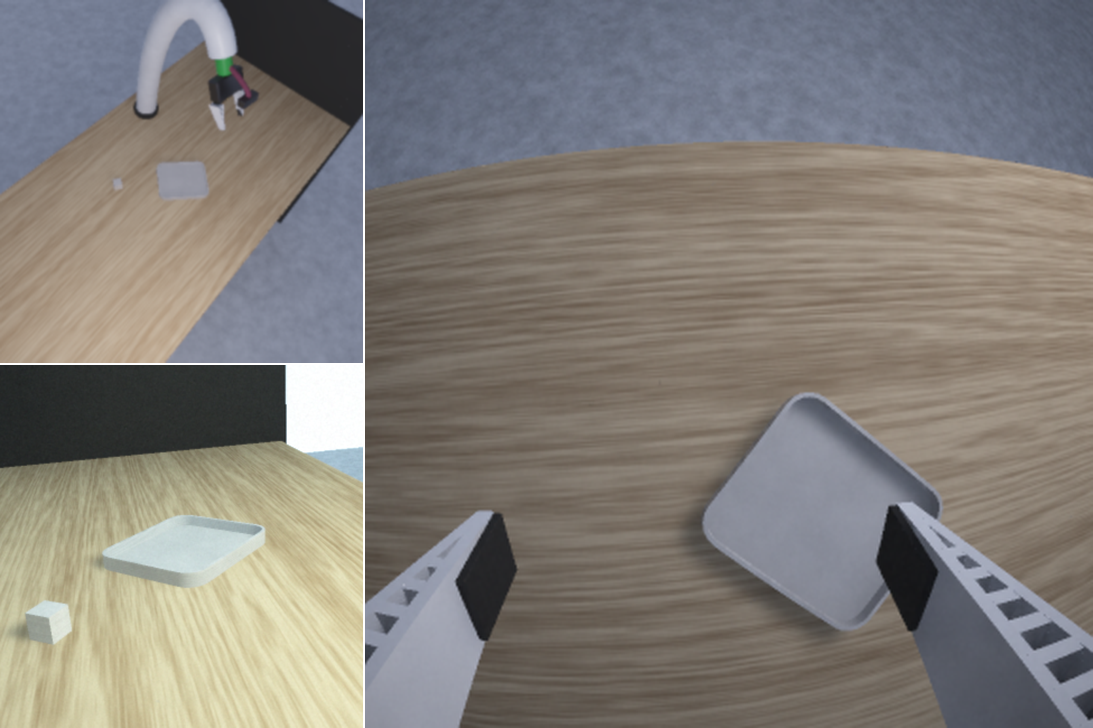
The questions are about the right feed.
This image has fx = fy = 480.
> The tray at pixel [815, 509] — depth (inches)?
13.4 in
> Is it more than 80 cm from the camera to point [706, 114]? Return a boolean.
true
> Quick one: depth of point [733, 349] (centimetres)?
35.1 cm
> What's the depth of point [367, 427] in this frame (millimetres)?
304 mm
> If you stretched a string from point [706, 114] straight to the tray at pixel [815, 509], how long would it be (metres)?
1.303 m
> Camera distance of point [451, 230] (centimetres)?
33.4 cm
